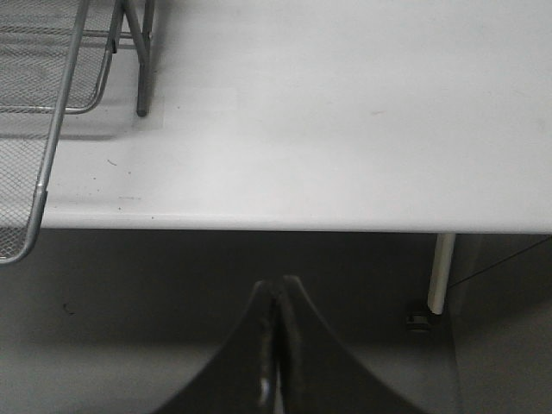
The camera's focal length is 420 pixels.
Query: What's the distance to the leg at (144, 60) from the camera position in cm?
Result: ~44.3 cm
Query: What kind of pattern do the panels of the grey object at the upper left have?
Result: A fine mesh pattern
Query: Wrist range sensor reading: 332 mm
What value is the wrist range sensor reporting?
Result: 332 mm
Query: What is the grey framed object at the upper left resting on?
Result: It is resting on the white tabletop.
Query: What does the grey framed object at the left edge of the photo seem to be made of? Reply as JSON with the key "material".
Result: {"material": "metal"}
